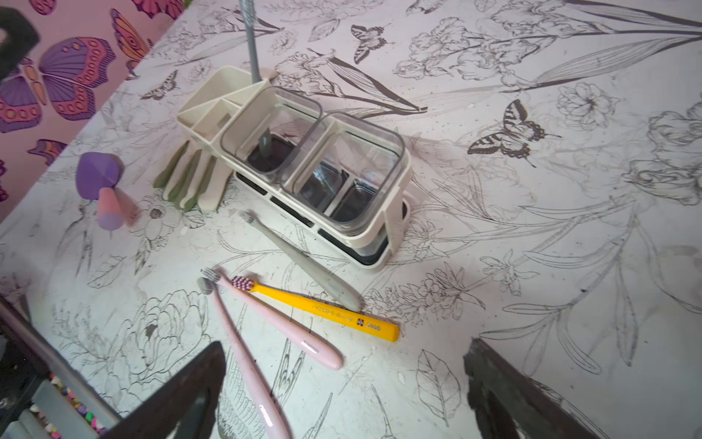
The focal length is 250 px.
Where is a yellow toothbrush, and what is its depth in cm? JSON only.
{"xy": [369, 325], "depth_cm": 22.5}
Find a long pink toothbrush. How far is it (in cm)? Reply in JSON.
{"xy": [310, 343], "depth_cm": 23.2}
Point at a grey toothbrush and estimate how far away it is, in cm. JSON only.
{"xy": [337, 288], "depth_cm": 24.5}
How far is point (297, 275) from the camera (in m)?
0.270
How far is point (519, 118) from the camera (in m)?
0.284
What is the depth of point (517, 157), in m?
0.267
